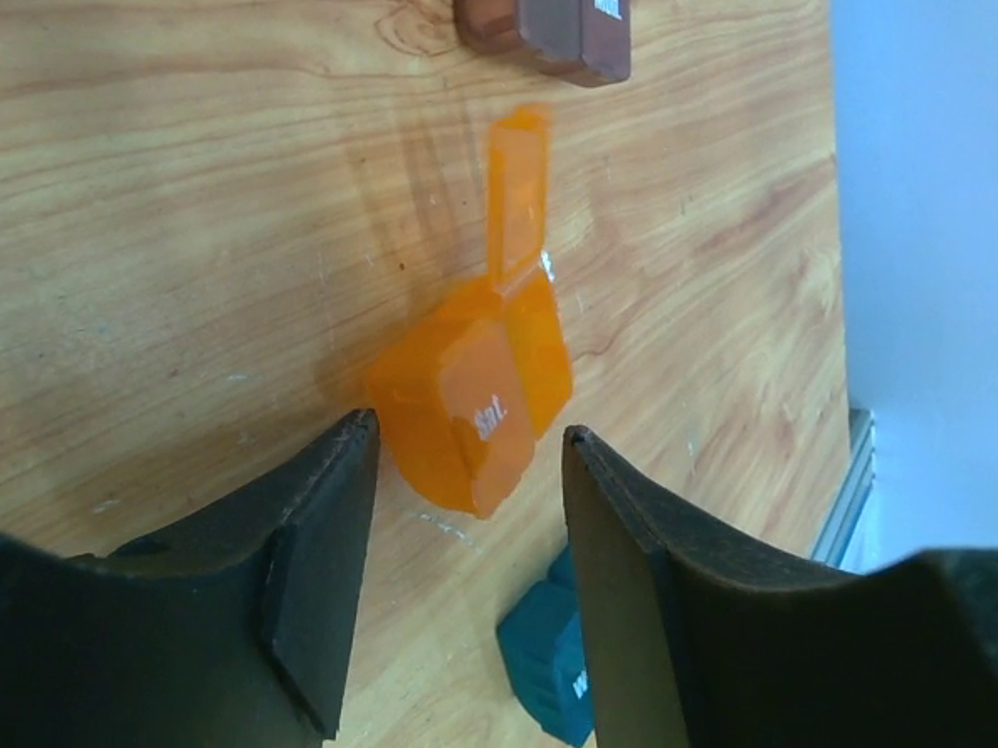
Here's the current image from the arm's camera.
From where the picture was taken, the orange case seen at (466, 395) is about 14 centimeters away.
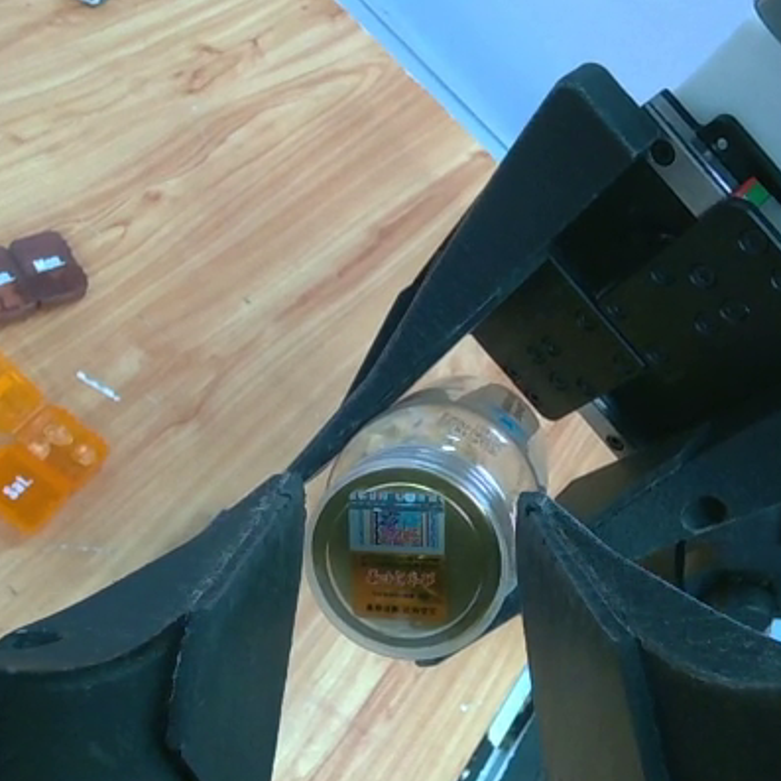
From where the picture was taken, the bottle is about 14 centimeters away.
